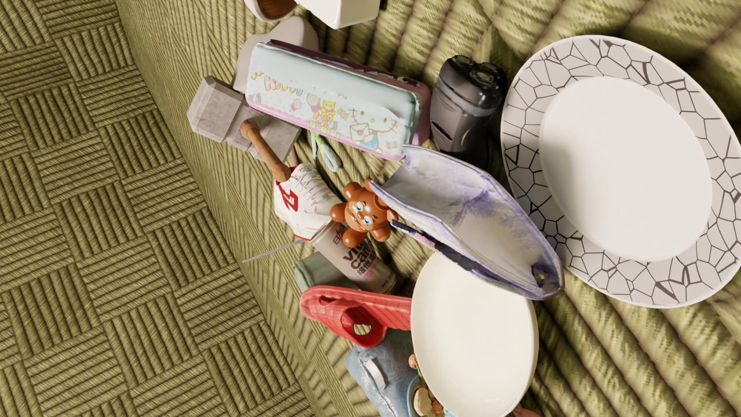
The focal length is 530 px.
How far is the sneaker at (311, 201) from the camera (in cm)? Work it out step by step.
Edge pixels: (276, 180), (317, 232)
Physical size parallel to the image plane ≈ 11.2 cm
Apparent size = √((317 − 276)² + (232 − 180)²) = 66 px
Distance from the camera = focal length × physical size / apparent size = 530 × 11.2 / 66 = 89.9 cm
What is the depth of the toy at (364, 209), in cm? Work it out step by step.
Edge pixels: (345, 186), (386, 240)
Physical size parallel to the image plane ≈ 9.2 cm
Apparent size = √((386 − 345)² + (240 − 186)²) = 68 px
Distance from the camera = focal length × physical size / apparent size = 530 × 9.2 / 68 = 71.7 cm
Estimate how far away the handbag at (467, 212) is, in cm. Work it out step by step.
Edge pixels: (371, 181), (557, 292)
Physical size parallel to the image plane ≈ 18.8 cm
Apparent size = √((557 − 371)² + (292 − 181)²) = 217 px
Distance from the camera = focal length × physical size / apparent size = 530 × 18.8 / 217 = 45.9 cm
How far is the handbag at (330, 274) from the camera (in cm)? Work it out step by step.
Edge pixels: (300, 290), (359, 287)
Physical size parallel to the image plane ≈ 9.6 cm
Apparent size = √((359 − 300)² + (290 − 287)²) = 59 px
Distance from the camera = focal length × physical size / apparent size = 530 × 9.6 / 59 = 86.2 cm
